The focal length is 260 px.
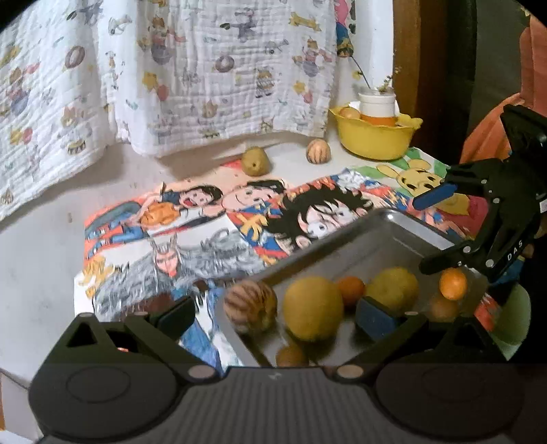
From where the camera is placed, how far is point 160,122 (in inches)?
12.72

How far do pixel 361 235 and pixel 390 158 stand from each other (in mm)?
283

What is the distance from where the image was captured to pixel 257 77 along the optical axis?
41.2 centimetres

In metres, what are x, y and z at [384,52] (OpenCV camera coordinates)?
(0.293, -0.500, 0.502)

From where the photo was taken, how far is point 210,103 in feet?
1.28

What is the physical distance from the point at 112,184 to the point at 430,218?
0.55 meters

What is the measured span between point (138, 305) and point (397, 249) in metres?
0.33

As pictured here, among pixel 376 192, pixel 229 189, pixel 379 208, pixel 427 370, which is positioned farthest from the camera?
pixel 229 189

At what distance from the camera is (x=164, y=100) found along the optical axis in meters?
0.32

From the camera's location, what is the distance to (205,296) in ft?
0.87

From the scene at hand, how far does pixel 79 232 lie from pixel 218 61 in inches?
16.38

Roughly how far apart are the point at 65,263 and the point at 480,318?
0.71 meters

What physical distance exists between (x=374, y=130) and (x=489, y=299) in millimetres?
378

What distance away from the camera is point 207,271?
0.29 metres

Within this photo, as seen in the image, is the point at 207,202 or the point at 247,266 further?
the point at 207,202

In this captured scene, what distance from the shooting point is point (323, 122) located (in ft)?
1.76

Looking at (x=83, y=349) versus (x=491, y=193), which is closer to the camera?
(x=83, y=349)

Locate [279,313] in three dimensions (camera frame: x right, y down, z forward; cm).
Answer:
(0.3, 7.8, 25.0)

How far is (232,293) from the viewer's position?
0.728 ft

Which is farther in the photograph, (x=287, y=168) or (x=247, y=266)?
(x=287, y=168)

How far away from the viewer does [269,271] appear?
0.28 m

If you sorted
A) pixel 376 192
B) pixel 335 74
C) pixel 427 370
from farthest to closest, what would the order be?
1. pixel 335 74
2. pixel 376 192
3. pixel 427 370

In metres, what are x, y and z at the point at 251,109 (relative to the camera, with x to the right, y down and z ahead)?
(-0.048, -0.247, 0.444)
